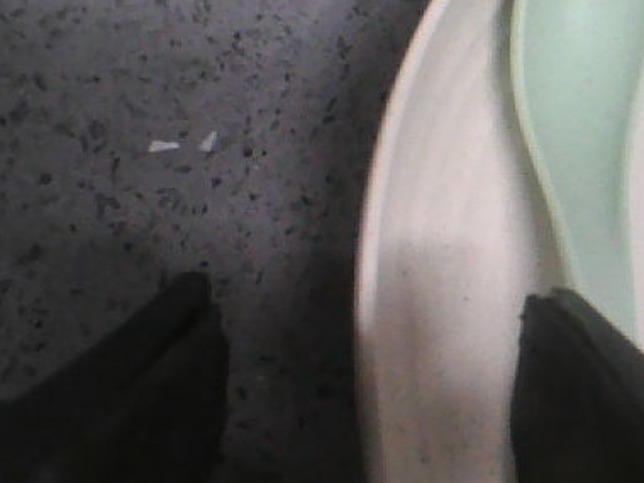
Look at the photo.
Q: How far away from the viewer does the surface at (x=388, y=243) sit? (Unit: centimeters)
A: 14.4
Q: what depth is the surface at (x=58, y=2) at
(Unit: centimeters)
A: 14.9
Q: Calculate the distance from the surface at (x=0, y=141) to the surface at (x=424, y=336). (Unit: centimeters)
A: 8.2
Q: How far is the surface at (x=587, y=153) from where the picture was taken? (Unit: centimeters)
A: 16.6
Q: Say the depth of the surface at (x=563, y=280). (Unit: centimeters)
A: 17.1
